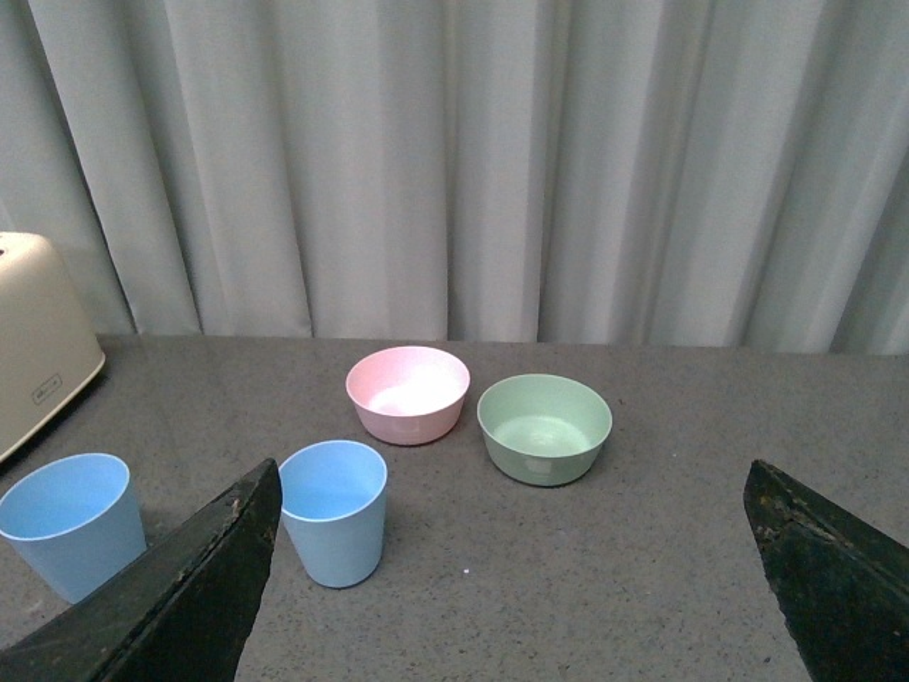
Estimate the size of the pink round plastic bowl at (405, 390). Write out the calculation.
Actual size ≈ 11.3 cm
Edges: (348, 395), (463, 395)
Size in the image = 463 − 348 = 115 px
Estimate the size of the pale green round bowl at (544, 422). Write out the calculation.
Actual size ≈ 11.5 cm
Edges: (482, 429), (610, 429)
Size in the image = 610 − 482 = 128 px
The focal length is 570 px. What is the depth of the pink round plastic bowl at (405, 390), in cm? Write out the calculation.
Depth = focal length × actual size / size in the image = 570 × 11.3 / 115 = 56.0 cm
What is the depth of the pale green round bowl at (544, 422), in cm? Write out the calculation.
Depth = focal length × actual size / size in the image = 570 × 11.5 / 128 = 51.2 cm
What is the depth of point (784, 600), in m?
0.089
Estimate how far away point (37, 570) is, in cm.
35.8
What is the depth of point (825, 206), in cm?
63.5
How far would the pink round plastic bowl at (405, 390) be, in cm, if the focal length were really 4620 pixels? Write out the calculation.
Depth = focal length × actual size / size in the image = 4620 × 11.3 / 115 = 454.0 cm
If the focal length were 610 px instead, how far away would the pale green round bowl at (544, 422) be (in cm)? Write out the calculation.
Depth = focal length × actual size / size in the image = 610 × 11.5 / 128 = 54.8 cm
